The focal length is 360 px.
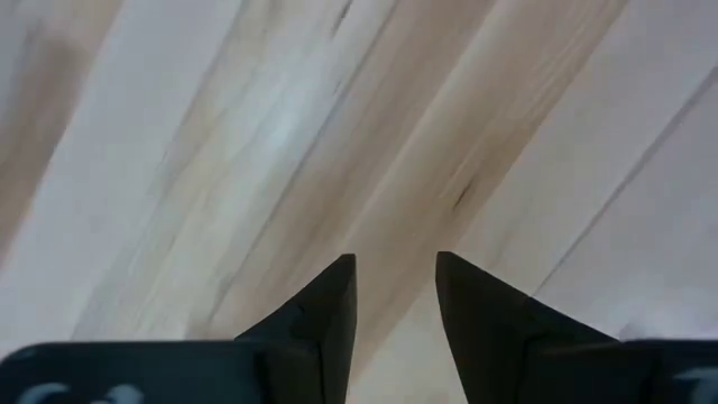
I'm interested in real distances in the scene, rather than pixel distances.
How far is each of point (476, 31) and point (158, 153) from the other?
0.146 meters

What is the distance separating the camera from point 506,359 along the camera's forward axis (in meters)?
0.064

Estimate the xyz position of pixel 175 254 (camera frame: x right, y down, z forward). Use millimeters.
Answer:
(-87, 22, 168)

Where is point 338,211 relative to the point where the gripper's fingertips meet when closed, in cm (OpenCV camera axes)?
(-2.1, -1.7, 5.3)

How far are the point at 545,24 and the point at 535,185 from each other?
0.217 ft

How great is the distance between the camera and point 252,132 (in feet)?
0.517

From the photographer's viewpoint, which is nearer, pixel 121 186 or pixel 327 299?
pixel 327 299

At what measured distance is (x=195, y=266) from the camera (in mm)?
169

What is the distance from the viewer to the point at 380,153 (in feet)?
0.517

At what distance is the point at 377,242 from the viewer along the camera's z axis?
165mm

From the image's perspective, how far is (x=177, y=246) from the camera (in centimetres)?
16.8

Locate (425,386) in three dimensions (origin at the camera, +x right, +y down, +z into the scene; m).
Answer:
(0.031, 0.089, 0.177)

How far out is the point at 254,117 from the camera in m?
0.156

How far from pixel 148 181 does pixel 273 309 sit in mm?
81

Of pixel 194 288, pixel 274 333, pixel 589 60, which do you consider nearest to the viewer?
pixel 274 333

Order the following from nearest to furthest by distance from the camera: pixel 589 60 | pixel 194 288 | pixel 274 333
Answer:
pixel 274 333 < pixel 589 60 < pixel 194 288

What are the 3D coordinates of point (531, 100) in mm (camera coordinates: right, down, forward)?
(71, -44, 152)

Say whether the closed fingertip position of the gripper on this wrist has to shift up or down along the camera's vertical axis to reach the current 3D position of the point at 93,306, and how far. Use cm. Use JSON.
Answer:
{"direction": "down", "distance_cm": 3.0}

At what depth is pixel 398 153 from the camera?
15.7 centimetres

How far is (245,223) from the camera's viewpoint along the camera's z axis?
16.5 cm

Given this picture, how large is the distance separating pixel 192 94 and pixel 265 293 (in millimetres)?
94

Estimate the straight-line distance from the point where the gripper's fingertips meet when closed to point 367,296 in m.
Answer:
0.065

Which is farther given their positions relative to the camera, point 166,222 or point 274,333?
point 166,222

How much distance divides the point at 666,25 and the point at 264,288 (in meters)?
0.204

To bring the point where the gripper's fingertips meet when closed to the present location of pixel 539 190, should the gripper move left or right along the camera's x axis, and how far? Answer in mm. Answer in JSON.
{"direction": "right", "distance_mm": 67}

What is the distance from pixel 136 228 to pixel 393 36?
5.63 inches
